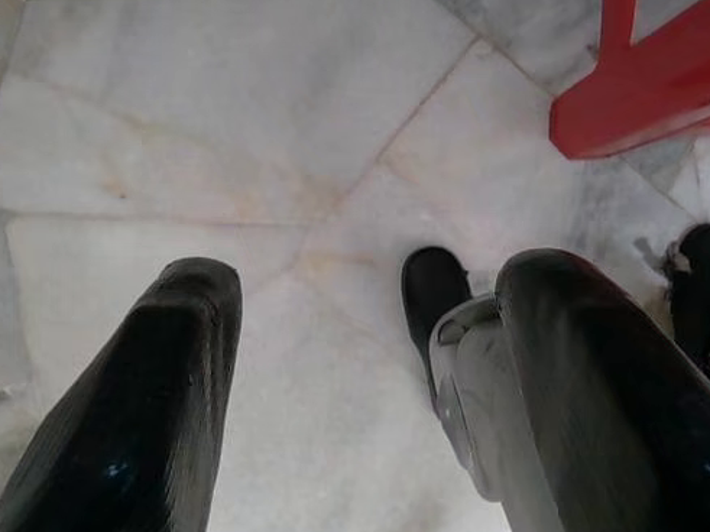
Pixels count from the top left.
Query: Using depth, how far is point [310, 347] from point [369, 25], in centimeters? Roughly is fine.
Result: My estimate is 35 cm.
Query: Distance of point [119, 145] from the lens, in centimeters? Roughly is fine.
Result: Looks like 63 cm.
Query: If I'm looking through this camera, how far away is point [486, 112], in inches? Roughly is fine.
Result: About 25 in from the camera.
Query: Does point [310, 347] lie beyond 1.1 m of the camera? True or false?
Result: False
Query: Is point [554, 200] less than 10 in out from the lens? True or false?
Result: False
